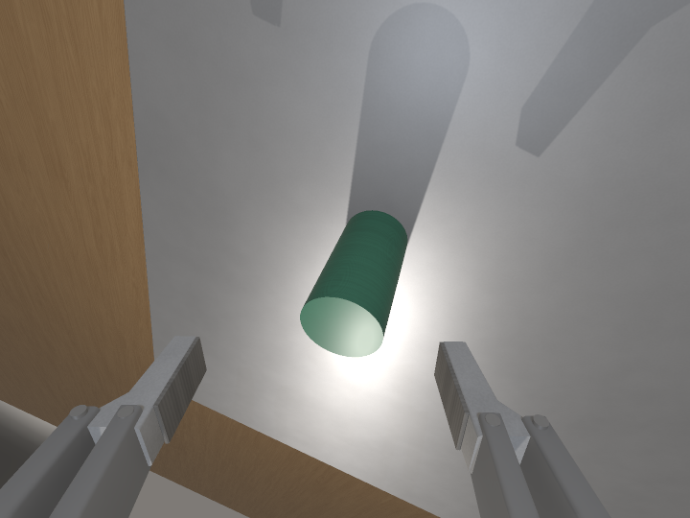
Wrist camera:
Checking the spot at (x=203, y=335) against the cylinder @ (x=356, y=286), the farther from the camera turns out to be the spot at (x=203, y=335).
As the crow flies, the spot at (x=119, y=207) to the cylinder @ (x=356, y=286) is 1.38 m.
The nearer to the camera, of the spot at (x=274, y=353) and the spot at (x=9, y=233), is the spot at (x=274, y=353).
